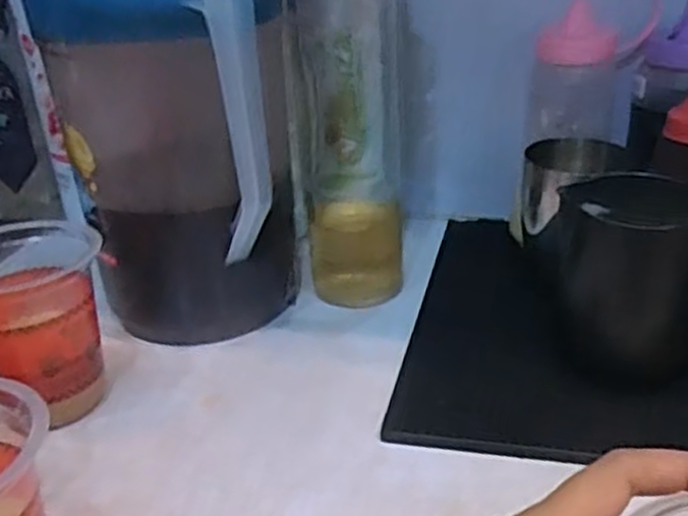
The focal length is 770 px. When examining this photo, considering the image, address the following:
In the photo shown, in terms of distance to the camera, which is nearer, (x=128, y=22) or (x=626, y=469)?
(x=626, y=469)

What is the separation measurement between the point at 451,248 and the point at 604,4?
0.755 feet

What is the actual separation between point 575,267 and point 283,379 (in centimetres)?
19.7

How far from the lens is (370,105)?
0.592 meters

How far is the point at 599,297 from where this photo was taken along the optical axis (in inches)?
17.76

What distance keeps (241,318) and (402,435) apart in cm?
16.9

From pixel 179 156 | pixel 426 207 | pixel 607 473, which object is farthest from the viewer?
pixel 426 207

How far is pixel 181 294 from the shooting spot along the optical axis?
55.6 cm

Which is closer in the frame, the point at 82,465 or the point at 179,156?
the point at 82,465

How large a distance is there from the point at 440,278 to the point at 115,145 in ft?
0.840

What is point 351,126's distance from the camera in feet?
1.975

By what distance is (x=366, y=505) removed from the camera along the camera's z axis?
40.5 cm

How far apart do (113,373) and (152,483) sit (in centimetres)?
11.1

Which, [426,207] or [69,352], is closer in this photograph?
[69,352]

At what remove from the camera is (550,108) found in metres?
0.569

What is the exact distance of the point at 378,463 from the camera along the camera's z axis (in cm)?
43.1

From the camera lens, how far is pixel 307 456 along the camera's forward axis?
0.435 metres

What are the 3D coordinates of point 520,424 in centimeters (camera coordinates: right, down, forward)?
(10.4, 9.8, 45.0)

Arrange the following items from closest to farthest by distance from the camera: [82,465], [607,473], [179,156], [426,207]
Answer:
[607,473] < [82,465] < [179,156] < [426,207]

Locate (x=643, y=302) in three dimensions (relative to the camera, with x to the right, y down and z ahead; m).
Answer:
(0.179, 0.027, 0.449)

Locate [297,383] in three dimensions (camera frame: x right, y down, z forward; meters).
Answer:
(-0.029, 0.080, 0.496)

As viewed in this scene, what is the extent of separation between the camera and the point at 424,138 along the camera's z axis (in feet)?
2.233

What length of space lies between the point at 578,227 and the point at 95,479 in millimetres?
309
